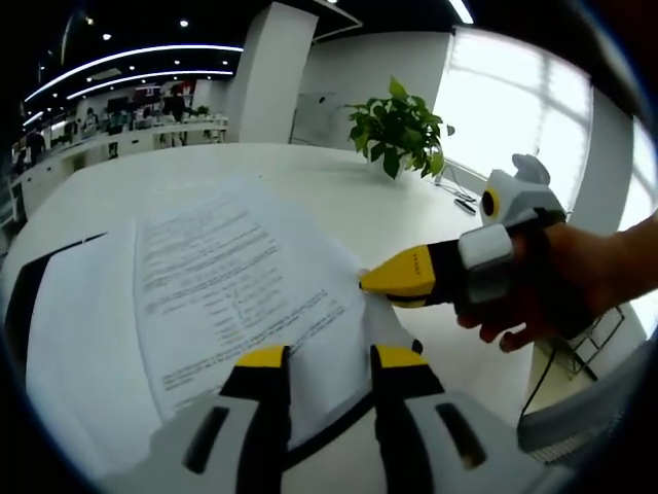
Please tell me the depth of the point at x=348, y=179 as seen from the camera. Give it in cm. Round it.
Approx. 60 cm.
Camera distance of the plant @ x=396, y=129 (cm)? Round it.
Approx. 61 cm.
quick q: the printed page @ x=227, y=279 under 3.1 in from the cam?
No.
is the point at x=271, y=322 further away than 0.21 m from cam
No.
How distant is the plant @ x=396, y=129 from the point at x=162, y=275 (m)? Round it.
Approx. 0.72 m.
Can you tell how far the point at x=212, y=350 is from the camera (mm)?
Approx. 115 mm.
